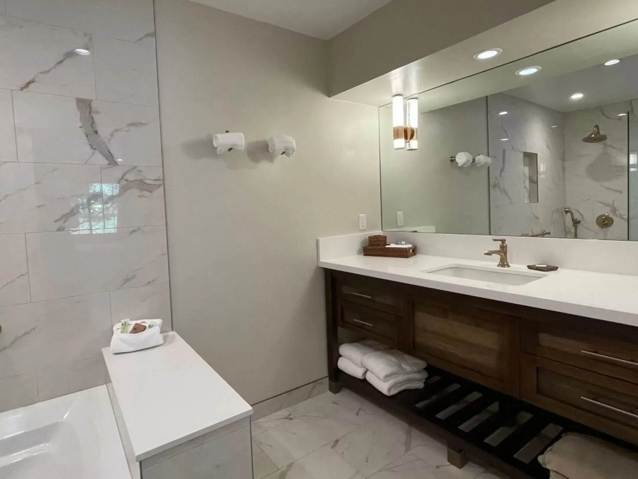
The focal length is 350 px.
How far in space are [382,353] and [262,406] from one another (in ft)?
2.64

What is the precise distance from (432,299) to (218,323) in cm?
115

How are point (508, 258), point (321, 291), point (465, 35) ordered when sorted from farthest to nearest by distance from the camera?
1. point (321, 291)
2. point (508, 258)
3. point (465, 35)

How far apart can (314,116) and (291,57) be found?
379 millimetres

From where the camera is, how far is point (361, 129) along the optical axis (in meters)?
2.52

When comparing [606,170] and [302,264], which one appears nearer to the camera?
[606,170]

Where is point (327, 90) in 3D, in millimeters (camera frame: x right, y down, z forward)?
(50, -1002, 2318)

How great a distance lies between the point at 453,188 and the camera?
2397mm

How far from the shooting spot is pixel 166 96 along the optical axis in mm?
1712

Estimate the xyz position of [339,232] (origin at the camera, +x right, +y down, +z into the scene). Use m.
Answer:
(0.14, -0.05, 2.45)

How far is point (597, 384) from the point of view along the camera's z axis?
3.93 ft

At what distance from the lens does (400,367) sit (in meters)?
2.08

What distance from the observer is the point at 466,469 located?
1717mm

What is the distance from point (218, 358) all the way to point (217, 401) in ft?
2.83

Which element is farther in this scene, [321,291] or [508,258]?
[321,291]

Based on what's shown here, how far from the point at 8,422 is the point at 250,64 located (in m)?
2.03

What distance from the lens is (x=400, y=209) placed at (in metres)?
2.62

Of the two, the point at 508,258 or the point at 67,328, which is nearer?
the point at 67,328

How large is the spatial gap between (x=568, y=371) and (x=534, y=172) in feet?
4.00

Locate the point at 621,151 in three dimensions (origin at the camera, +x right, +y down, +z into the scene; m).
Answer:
(1.42, -0.42, 1.70)

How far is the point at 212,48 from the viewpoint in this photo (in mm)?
1842

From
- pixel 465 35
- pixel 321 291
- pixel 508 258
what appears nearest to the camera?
pixel 465 35

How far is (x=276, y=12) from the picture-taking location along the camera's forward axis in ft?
6.30
